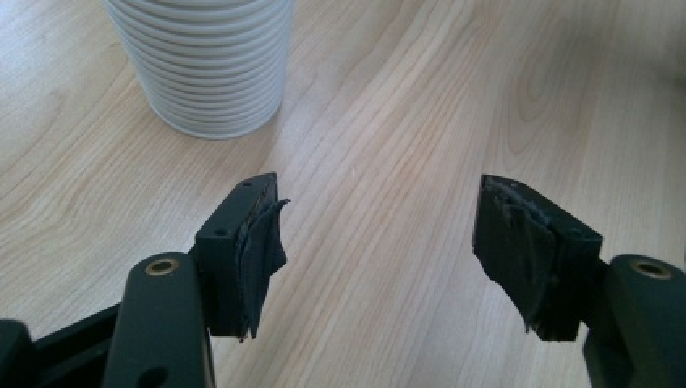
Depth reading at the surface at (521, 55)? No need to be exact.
Close to 0.26 m.
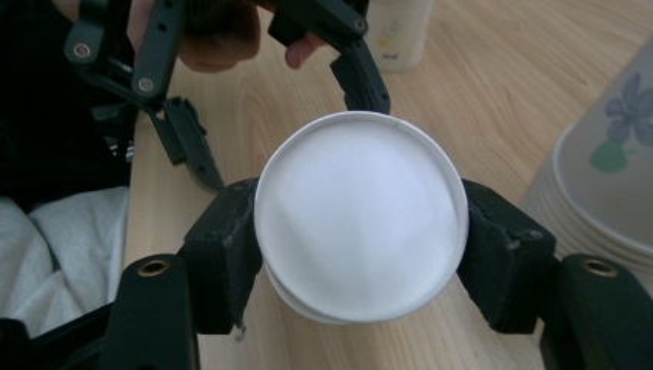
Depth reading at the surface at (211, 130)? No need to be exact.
Close to 0.33 m.
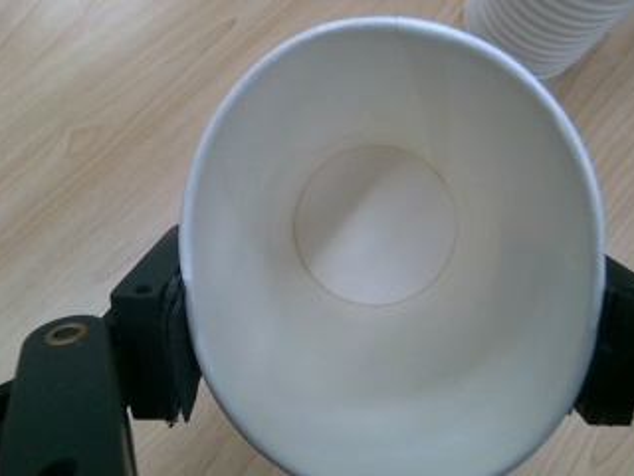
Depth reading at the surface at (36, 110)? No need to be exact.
Close to 0.21 m.
